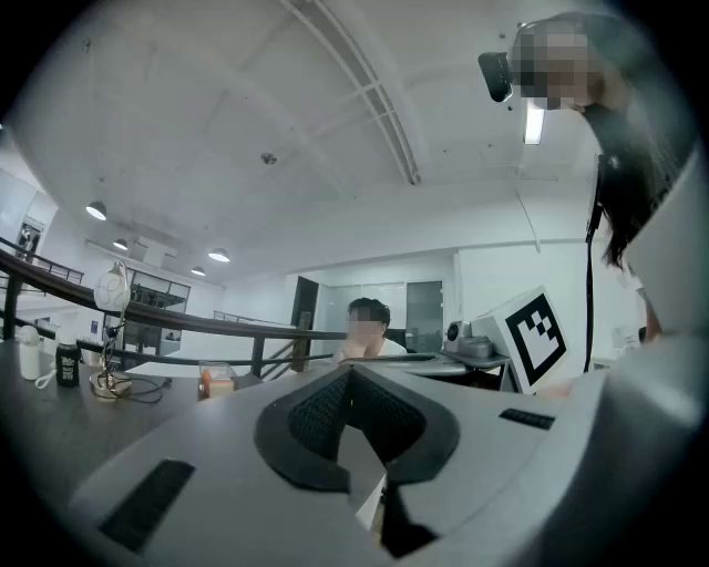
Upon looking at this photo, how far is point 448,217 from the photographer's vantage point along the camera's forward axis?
191.7 centimetres

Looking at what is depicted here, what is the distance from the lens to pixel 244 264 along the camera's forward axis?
390.6cm

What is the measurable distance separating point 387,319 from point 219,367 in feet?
2.511

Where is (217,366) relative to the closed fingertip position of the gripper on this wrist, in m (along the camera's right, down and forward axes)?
(-0.561, 0.287, 0.430)

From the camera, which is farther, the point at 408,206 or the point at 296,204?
the point at 296,204

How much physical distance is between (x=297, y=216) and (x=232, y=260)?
2.660 m

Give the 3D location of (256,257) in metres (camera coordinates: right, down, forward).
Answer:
(-2.288, -0.632, 3.680)

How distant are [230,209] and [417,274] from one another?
14.261 feet

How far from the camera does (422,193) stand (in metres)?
2.188

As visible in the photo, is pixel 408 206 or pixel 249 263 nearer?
pixel 408 206

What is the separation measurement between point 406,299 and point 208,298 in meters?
6.395

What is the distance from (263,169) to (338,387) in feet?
10.625

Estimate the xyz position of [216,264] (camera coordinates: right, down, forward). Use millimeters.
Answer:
(-4239, -617, 4400)

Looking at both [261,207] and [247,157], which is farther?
[261,207]

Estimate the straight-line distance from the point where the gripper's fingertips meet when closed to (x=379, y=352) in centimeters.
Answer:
68.6

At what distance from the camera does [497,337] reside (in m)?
0.094

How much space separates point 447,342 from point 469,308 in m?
1.836

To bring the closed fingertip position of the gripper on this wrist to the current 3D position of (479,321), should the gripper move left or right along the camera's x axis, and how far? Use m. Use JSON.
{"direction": "right", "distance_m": 0.105}

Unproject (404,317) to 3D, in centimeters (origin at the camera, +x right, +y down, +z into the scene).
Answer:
(117.2, 74.4, 357.0)

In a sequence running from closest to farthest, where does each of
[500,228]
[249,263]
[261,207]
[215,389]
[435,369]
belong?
[435,369], [215,389], [500,228], [261,207], [249,263]

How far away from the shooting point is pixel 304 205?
311.2 centimetres

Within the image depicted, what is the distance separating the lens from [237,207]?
9.687ft

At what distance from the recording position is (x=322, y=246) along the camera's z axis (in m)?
2.776

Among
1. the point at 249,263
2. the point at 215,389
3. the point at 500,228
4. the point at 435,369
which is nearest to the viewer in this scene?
the point at 435,369

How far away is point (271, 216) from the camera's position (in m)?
3.350

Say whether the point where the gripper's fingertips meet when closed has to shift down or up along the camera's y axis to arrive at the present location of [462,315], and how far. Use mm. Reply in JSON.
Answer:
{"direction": "down", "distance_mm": 288}

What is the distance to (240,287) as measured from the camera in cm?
466.5
